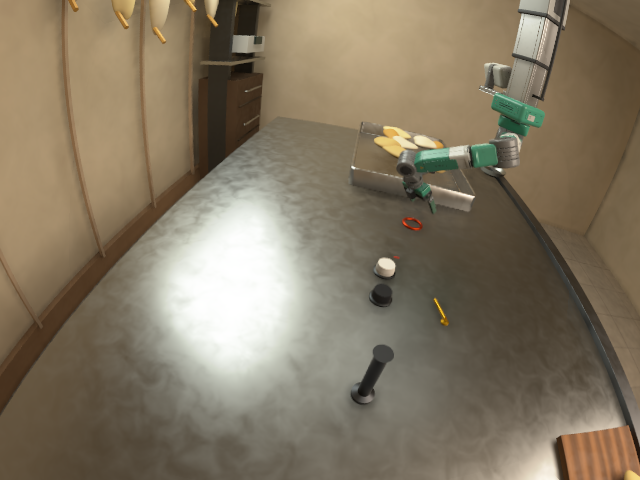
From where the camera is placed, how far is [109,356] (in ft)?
1.949

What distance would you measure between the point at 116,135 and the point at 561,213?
5003 mm

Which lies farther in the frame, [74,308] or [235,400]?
[74,308]

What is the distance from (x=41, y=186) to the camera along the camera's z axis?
126.4cm

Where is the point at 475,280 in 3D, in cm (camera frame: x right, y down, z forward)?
(53.5, 13.9, 100.6)

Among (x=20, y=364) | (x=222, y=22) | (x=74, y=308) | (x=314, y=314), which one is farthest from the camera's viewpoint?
(x=222, y=22)

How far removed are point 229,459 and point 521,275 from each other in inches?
45.13

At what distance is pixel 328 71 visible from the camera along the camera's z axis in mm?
3122

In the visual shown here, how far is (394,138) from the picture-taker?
5.701 ft

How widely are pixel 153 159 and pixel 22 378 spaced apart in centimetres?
192.9

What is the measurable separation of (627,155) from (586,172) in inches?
28.74

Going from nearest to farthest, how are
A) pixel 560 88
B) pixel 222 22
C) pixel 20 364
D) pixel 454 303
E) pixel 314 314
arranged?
pixel 314 314 < pixel 454 303 < pixel 20 364 < pixel 222 22 < pixel 560 88

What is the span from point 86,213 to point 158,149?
3.034 feet

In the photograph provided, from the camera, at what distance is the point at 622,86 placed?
7.685ft

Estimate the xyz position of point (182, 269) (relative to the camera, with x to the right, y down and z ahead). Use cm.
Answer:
(-40.0, 8.6, 86.8)

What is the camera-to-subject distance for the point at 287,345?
2.357 feet

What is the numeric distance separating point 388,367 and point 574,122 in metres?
3.978

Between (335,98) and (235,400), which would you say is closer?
(235,400)

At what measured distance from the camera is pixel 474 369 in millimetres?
708

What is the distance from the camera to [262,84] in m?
3.304

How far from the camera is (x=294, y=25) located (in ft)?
9.421

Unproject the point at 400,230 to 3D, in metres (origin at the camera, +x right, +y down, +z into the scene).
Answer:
(0.308, -0.036, 1.198)

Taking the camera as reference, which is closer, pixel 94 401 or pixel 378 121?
pixel 94 401
